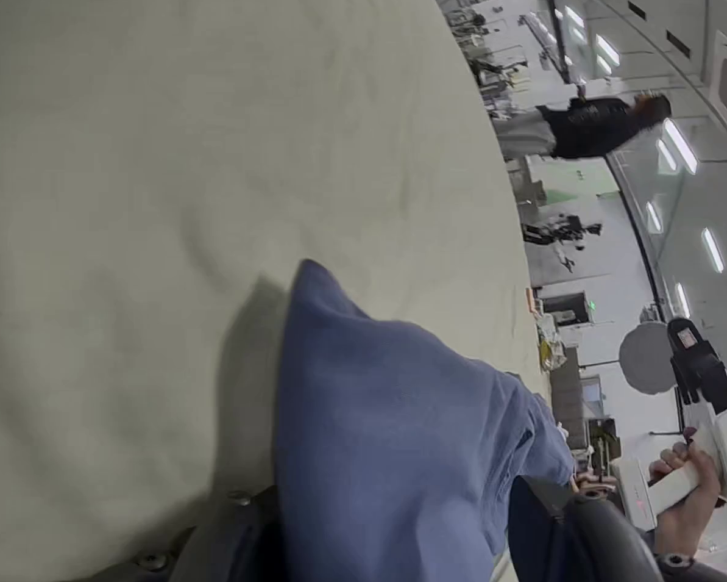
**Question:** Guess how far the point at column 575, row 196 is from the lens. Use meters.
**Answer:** Looks like 4.74 meters.

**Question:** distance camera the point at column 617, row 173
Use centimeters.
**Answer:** 826 centimeters, roughly.

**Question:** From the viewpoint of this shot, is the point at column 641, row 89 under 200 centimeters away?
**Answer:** No

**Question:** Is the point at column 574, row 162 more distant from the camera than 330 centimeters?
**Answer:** Yes

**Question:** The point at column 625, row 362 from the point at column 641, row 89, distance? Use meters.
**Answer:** Best guess: 5.98 meters.

